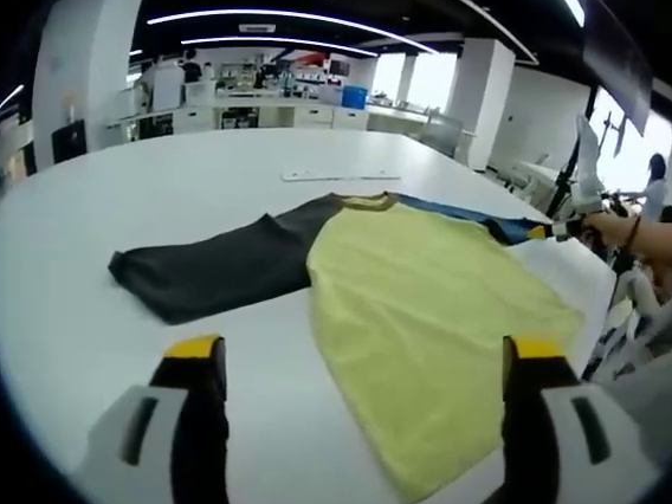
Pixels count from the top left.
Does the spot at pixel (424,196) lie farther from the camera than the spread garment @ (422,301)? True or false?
true
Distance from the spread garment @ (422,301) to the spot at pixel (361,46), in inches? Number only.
314.3
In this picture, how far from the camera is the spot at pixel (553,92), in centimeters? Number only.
256.1
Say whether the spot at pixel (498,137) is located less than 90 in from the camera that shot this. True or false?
false
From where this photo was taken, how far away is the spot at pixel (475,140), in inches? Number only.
138.6
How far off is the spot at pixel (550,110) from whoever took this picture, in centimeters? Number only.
275.3
